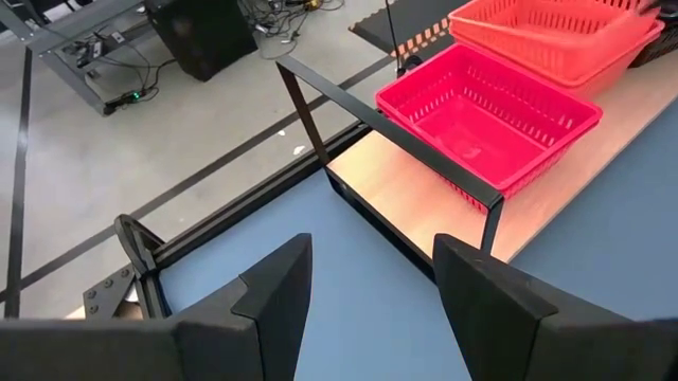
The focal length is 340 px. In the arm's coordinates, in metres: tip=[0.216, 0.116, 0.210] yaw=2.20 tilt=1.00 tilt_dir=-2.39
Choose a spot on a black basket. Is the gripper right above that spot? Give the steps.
Black basket: at (658, 46)
Where the gripper would land: (404, 371)
Error right in the picture ≈ 0.278 m
Error up in the picture ≈ 0.265 m
Picture right, in the arm's axes = (cos(yaw), sin(yaw)) = (cos(2.20), sin(2.20)) = (-0.589, 0.808)
Picture up, in the arm's axes = (-sin(yaw), cos(yaw)) = (-0.808, -0.589)
Move = error right · picture right + error up · picture up = 0.278 · (-0.589, 0.808) + 0.265 · (-0.808, -0.589) = (-0.378, 0.069) m
New position = tip + move = (0.216, 0.116) + (-0.378, 0.069) = (-0.162, 0.185) m
Length of the move = √((-0.378)² + 0.069²) = 0.384 m
Lined up (within 0.02 m)? 0.384 ≥ 0.02, so no
